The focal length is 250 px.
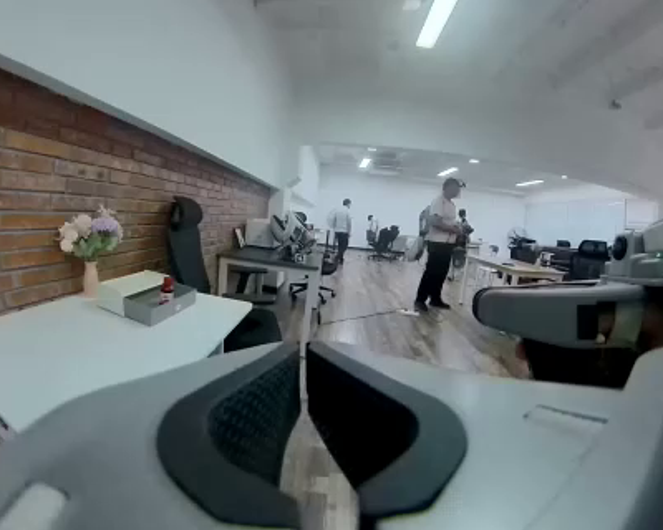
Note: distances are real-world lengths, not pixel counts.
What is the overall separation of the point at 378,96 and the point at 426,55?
79.7cm

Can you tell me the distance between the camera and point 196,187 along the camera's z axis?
1372mm

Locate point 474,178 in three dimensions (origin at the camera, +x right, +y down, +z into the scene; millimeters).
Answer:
(2801, -1583, 4338)

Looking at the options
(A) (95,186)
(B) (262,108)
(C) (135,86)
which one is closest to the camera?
(C) (135,86)

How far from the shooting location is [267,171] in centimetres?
238.6

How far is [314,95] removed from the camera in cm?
280.4

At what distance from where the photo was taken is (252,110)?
67.03 inches

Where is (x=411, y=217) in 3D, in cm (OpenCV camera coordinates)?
(164.7, -92.9, 494.7)

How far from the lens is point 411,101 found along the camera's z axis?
2.78m

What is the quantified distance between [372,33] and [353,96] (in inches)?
36.69

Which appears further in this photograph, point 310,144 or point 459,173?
point 459,173

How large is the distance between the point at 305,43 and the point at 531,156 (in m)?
3.34

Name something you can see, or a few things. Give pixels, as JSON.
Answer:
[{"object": "person", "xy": [443, 240]}]

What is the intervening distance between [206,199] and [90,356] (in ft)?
4.37

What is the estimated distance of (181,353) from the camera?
54.9cm

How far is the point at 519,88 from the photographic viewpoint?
2.60 metres

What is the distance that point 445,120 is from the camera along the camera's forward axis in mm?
2821

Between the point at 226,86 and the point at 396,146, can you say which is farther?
the point at 396,146
